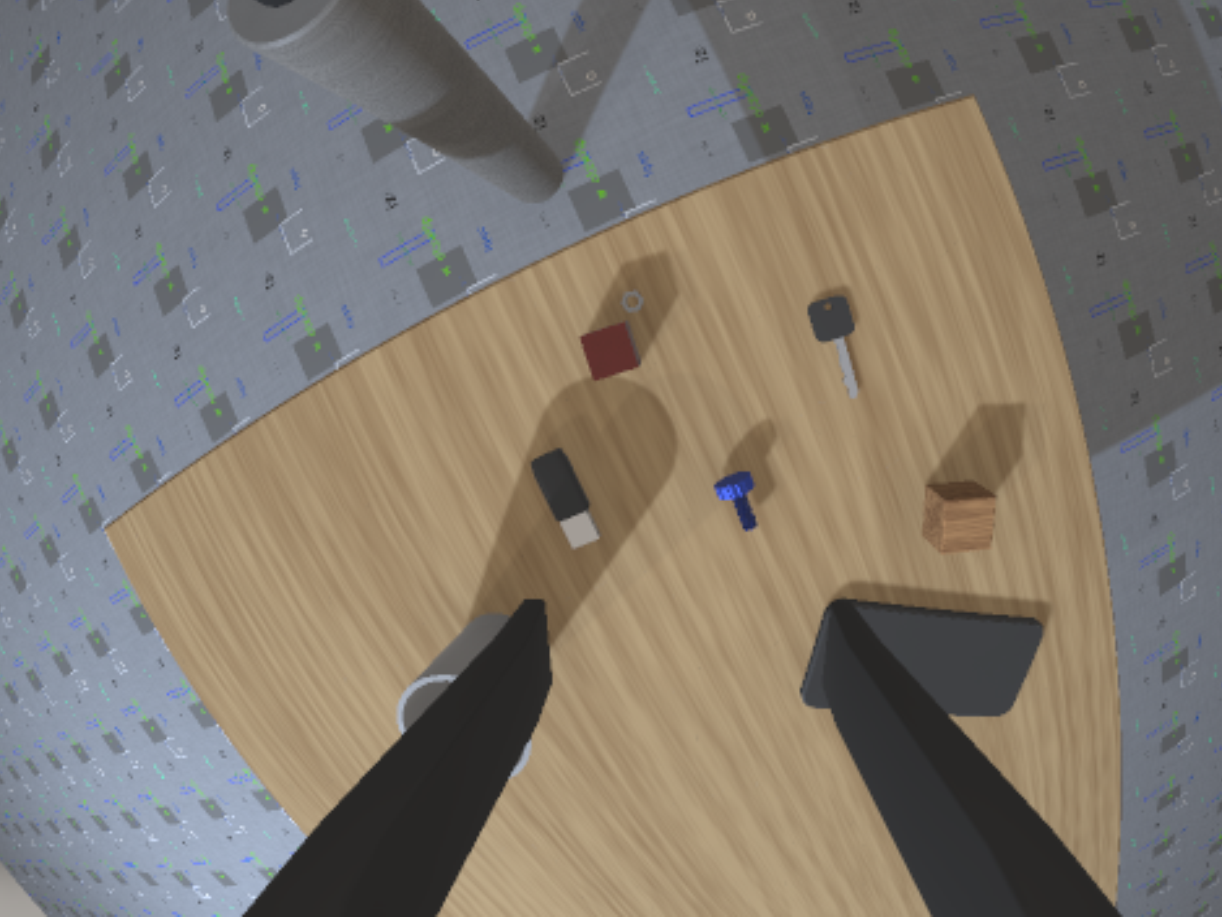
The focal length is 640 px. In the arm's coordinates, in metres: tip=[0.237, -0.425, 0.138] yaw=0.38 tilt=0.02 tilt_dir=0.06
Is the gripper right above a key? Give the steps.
Key: pixel (835, 332)
Spot straight below the gripper: (680, 449)
Gap right in the picture ≈ 0.076 m
Gap up in the picture ≈ 0.060 m
Picture right, in the arm's axes = (cos(yaw), sin(yaw)) = (cos(0.38), sin(0.38)) = (0.929, 0.371)
Picture up, in the arm's axes = (-sin(yaw), cos(yaw)) = (-0.371, 0.929)
Move = gap right × picture right + gap up × picture up = 0.076 × (0.929, 0.371) + 0.060 × (-0.371, 0.929) = (0.048, 0.084) m
Target = tip + move = (0.237, -0.425) + (0.048, 0.084) = (0.285, -0.341) m
Distance to move = √(0.048² + 0.084²) = 0.097 m
Lined up (within 0.02 m)? 0.097 ≥ 0.02, so no
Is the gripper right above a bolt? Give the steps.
Bolt: pixel (736, 491)
Spot straight below the gripper: (680, 449)
Gap right in the picture ≈ 0.027 m
Gap up in the picture ≈ -0.016 m
Picture right, in the arm's axes = (cos(yaw), sin(yaw)) = (cos(0.38), sin(0.38)) = (0.929, 0.371)
Picture up, in the arm's axes = (-sin(yaw), cos(yaw)) = (-0.371, 0.929)
Move = gap right × picture right + gap up × picture up = 0.027 × (0.929, 0.371) + (-0.016) × (-0.371, 0.929) = (0.031, -0.005) m
Target = tip + move = (0.237, -0.425) + (0.031, -0.005) = (0.268, -0.430) m
Distance to move = √(0.031² + (-0.005)²) = 0.031 m
Lined up (within 0.02 m)? 0.031 ≥ 0.02, so no
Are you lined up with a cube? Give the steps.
Cube: pixel (611, 350)
Spot straight below the gripper: (680, 449)
Gap right in the picture ≈ -0.032 m
Gap up in the picture ≈ 0.052 m
Picture right, in the arm's axes = (cos(yaw), sin(yaw)) = (cos(0.38), sin(0.38)) = (0.929, 0.371)
Picture up, in the arm's axes = (-sin(yaw), cos(yaw)) = (-0.371, 0.929)
Move = gap right × picture right + gap up × picture up = -0.032 × (0.929, 0.371) + 0.052 × (-0.371, 0.929) = (-0.049, 0.036) m
Target = tip + move = (0.237, -0.425) + (-0.049, 0.036) = (0.188, -0.389) m
Distance to move = √((-0.049)² + 0.036²) = 0.061 m
Lined up (within 0.02 m)? 0.061 ≥ 0.02, so no
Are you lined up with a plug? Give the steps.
Plug: pixel (566, 496)
Spot straight below the gripper: (680, 449)
Gap right in the picture ≈ -0.056 m
Gap up in the picture ≈ -0.021 m
Picture right, in the arm's axes = (cos(yaw), sin(yaw)) = (cos(0.38), sin(0.38)) = (0.929, 0.371)
Picture up, in the arm's axes = (-sin(yaw), cos(yaw)) = (-0.371, 0.929)
Move = gap right × picture right + gap up × picture up = -0.056 × (0.929, 0.371) + (-0.021) × (-0.371, 0.929) = (-0.044, -0.040) m
Target = tip + move = (0.237, -0.425) + (-0.044, -0.040) = (0.193, -0.465) m
Distance to move = √((-0.044)² + (-0.040)²) = 0.059 m
Lined up (within 0.02 m)? 0.059 ≥ 0.02, so no
